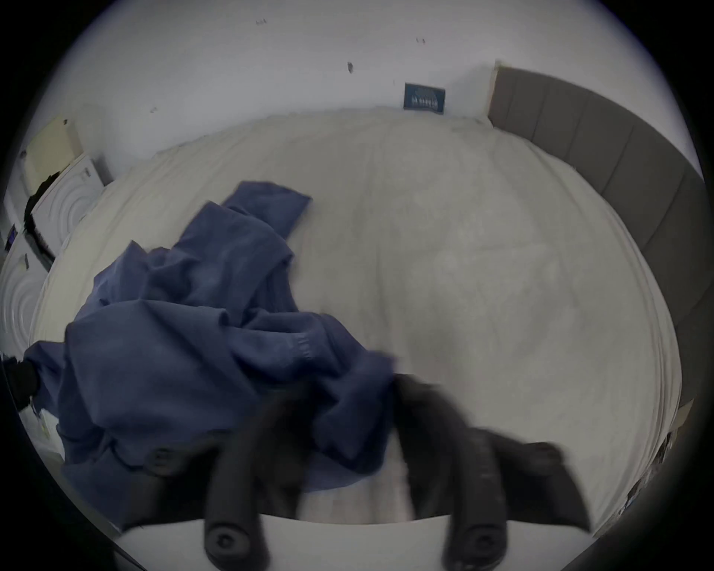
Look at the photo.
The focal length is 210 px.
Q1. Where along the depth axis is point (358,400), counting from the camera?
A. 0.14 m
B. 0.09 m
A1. B

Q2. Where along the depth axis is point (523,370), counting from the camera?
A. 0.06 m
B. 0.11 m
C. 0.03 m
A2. B

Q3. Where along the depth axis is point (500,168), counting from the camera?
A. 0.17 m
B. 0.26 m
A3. B

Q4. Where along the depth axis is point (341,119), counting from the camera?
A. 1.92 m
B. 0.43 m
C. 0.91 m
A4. B

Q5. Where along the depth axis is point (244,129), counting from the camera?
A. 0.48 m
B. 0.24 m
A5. A

